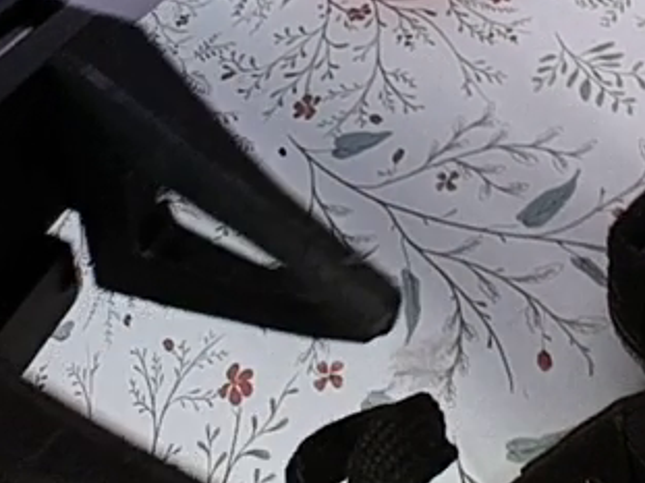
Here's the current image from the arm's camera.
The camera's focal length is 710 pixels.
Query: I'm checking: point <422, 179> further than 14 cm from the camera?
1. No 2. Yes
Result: 2. Yes
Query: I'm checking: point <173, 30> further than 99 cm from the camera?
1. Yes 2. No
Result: 2. No
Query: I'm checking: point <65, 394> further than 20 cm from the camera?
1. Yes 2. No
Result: 1. Yes
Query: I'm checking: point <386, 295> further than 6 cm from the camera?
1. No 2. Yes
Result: 2. Yes
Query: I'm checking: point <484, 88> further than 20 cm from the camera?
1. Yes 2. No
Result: 1. Yes
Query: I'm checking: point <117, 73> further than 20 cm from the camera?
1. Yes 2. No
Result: 2. No
